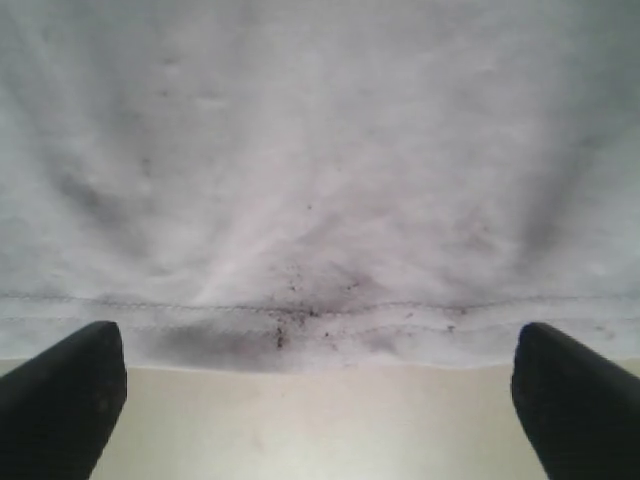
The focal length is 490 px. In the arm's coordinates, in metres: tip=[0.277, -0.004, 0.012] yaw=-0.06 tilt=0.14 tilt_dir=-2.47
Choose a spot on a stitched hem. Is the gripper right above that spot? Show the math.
Stitched hem: at (320, 315)
Where the gripper would land: (323, 300)
Gap right in the picture ≈ -0.002 m
Gap up in the picture ≈ -0.005 m
Picture right, in the arm's axes = (cos(yaw), sin(yaw)) = (cos(-0.06), sin(-0.06)) = (0.998, -0.060)
Picture up, in the arm's axes = (-sin(yaw), cos(yaw)) = (0.060, 0.998)
Move = gap right × picture right + gap up × picture up = -0.002 × (0.998, -0.060) + (-0.005) × (0.060, 0.998) = (-0.002, -0.005) m
New position = tip + move = (0.277, -0.004) + (-0.002, -0.005) = (0.275, -0.009) m
Length of the move = √((-0.002)² + (-0.005)²) = 0.005 m
Lined up (within 0.02 m)? 0.005 < 0.02, so yes
